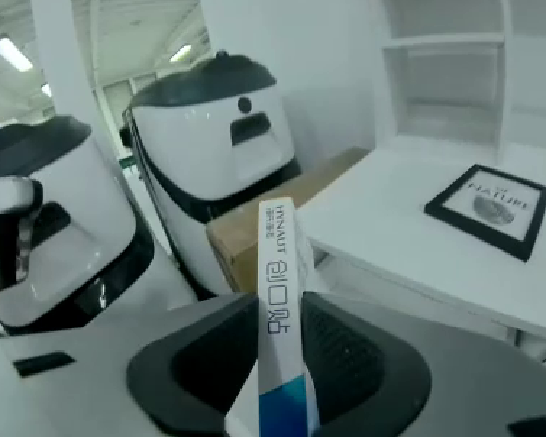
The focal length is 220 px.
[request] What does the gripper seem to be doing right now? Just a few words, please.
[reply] Holding a slim white-and-blue box
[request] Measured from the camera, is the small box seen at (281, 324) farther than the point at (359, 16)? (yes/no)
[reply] No.
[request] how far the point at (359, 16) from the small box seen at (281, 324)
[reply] About 85.1 centimeters.
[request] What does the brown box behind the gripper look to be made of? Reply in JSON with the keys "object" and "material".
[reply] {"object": "brown box", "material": "cardboard"}
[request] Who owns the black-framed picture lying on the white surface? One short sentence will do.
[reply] I can't tell from the photo who owns the framed picture.
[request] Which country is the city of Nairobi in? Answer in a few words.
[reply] Kenya, in East Africa
